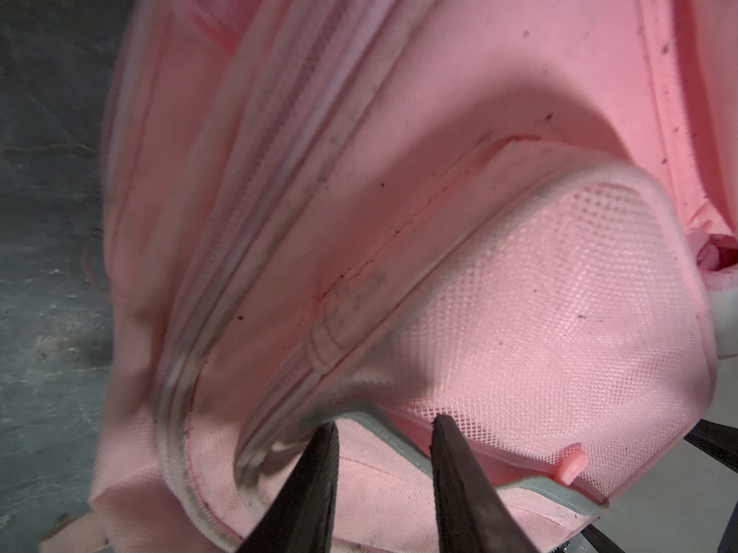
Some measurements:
Is the spot at (156, 458) or the spot at (674, 486) the nearer one?
Options: the spot at (156, 458) | the spot at (674, 486)
Answer:
the spot at (156, 458)
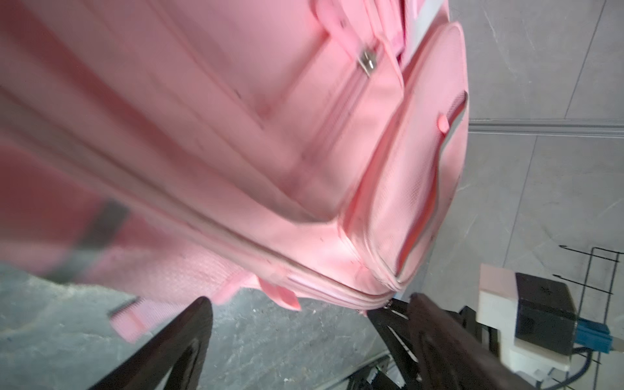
Is the spot at (429, 65) or the spot at (205, 370) the nearer one?
Options: the spot at (205, 370) | the spot at (429, 65)
Answer:
the spot at (429, 65)
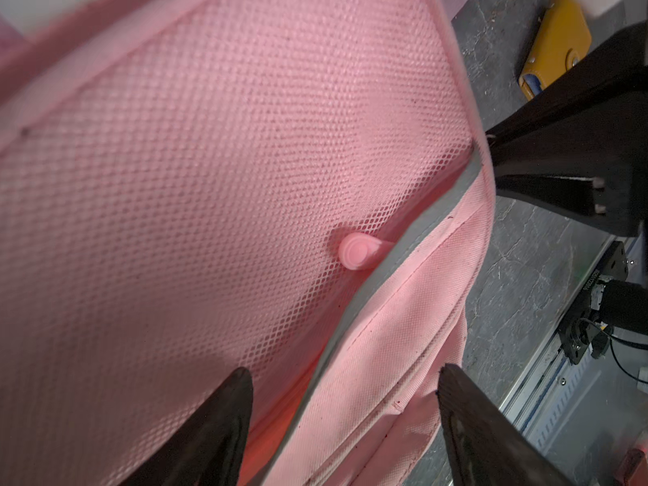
Is the spot at (235, 433) or the spot at (645, 323) the nearer one?
Options: the spot at (645, 323) | the spot at (235, 433)
Answer:
the spot at (235, 433)
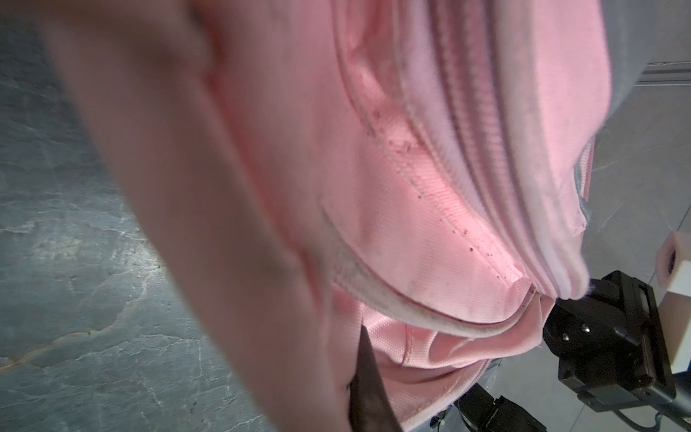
Is the spot at (88, 134) or the spot at (201, 417) the nearer one?
Options: the spot at (88, 134) | the spot at (201, 417)
Answer:
the spot at (88, 134)
